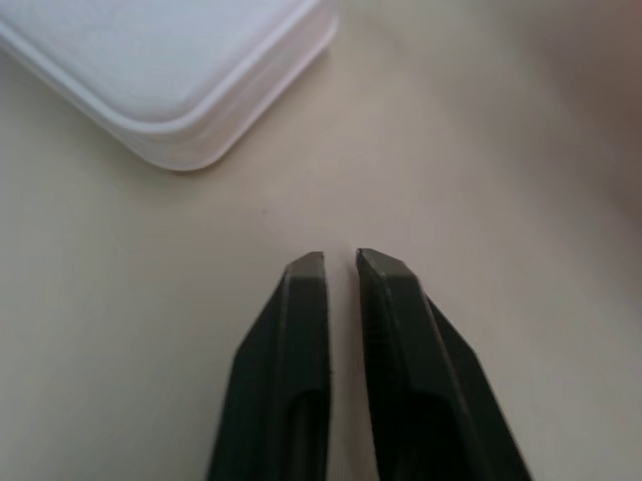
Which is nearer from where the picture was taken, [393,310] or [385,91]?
[393,310]

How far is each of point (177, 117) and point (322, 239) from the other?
4.7 centimetres

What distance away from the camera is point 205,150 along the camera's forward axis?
0.335ft

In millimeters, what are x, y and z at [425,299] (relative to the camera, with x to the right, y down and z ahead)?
(20, 11, 71)

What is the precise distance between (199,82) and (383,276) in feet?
0.19

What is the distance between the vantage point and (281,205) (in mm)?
111

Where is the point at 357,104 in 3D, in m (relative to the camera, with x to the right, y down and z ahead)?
(0.013, -0.042, 0.121)

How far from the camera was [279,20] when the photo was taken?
0.09 meters

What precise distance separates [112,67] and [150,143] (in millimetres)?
18

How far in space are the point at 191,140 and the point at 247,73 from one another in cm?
2.1

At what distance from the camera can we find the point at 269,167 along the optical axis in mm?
115

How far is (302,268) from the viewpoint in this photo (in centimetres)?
7.9

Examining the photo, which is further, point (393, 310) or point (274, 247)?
point (274, 247)

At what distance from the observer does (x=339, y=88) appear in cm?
12.3

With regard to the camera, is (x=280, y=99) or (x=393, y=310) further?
(x=280, y=99)

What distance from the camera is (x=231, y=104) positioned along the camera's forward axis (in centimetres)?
9.6

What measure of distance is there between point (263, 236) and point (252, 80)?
0.04 m

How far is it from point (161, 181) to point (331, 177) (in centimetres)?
4.9

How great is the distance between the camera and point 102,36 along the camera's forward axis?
0.09 meters

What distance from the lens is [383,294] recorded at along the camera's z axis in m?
0.07

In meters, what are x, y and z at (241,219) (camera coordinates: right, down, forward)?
(-0.021, -0.006, 0.110)
